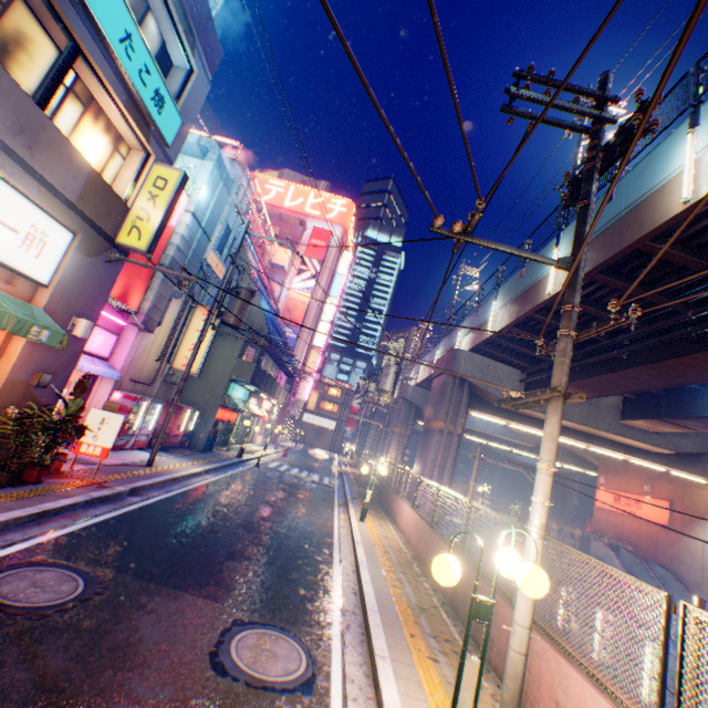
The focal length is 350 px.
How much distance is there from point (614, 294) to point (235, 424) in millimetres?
22416

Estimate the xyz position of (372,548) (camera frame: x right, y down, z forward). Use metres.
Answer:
(0.53, 5.67, 10.34)

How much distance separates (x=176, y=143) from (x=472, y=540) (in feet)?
42.3

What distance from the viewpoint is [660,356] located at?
11.2m

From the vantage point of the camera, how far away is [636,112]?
518 centimetres

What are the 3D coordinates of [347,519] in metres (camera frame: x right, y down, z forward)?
(-0.24, 6.56, 14.03)

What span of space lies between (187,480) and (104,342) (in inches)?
228

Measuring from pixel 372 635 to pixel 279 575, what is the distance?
2.45 m

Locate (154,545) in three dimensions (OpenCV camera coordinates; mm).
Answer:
(-3889, 3738, 6895)

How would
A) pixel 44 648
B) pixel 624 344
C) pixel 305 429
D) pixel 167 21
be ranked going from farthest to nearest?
pixel 305 429, pixel 624 344, pixel 167 21, pixel 44 648

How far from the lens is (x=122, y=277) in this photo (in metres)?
11.7

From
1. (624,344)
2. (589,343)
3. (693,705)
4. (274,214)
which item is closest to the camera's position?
(693,705)

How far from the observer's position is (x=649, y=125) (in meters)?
4.91

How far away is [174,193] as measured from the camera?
9320 mm

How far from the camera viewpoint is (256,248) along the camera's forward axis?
32094 millimetres

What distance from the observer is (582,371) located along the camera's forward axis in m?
14.9

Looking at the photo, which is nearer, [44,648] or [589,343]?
[44,648]

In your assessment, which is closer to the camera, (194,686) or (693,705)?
(693,705)

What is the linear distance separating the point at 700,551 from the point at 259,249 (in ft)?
131

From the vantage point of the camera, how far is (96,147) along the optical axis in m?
8.33

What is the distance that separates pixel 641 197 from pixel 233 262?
42.7 ft

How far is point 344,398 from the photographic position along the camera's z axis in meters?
66.5

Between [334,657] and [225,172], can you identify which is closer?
[334,657]
